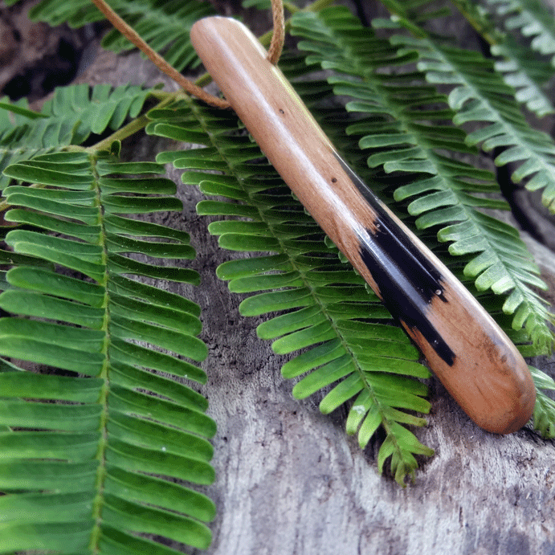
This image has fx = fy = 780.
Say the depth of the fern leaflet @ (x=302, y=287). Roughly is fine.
0.11 m
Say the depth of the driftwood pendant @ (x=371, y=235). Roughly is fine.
0.10 m
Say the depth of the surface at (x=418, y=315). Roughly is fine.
0.10 m
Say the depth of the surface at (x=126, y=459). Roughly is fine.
0.09 m
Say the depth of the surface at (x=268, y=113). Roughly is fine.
0.11 m
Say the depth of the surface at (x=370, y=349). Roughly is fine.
0.10 m
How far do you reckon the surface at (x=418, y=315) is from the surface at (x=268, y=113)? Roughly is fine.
0.04 m
